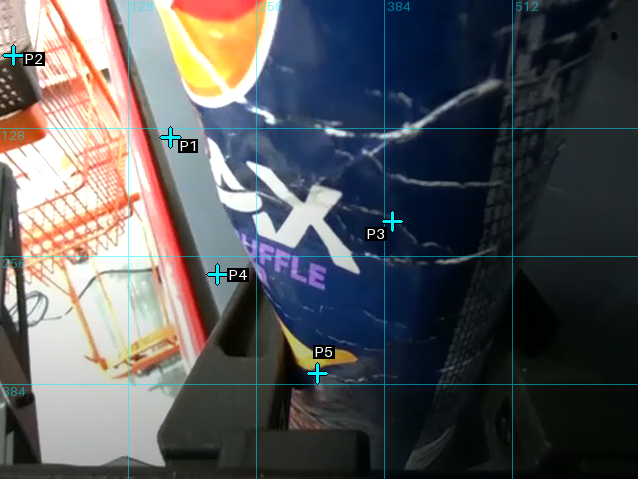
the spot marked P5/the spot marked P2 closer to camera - the spot marked P5
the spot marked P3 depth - 5.7 centimeters
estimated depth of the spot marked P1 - 31.8 centimeters
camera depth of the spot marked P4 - 23.4 centimeters
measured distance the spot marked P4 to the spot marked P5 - 15.6 centimeters
